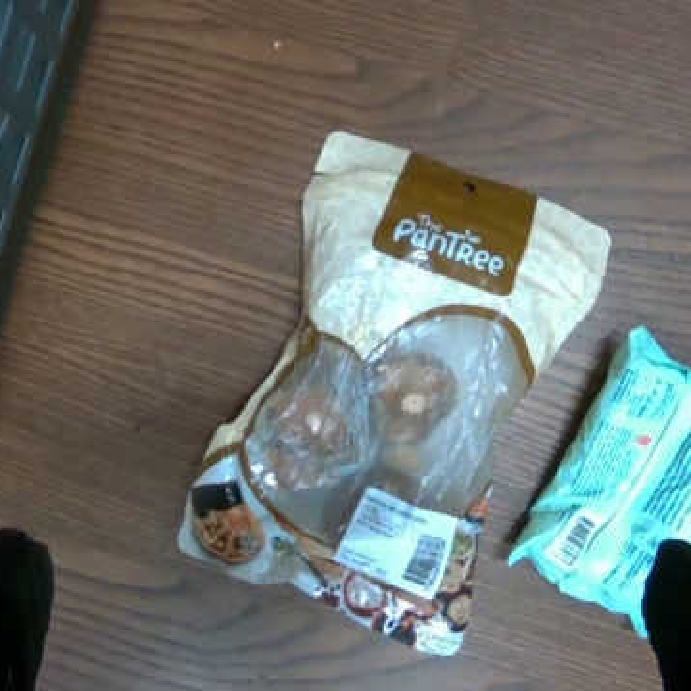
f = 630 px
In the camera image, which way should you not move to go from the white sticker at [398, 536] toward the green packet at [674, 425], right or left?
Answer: Left.
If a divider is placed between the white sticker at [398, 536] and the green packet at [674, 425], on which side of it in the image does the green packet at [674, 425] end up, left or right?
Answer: Right.
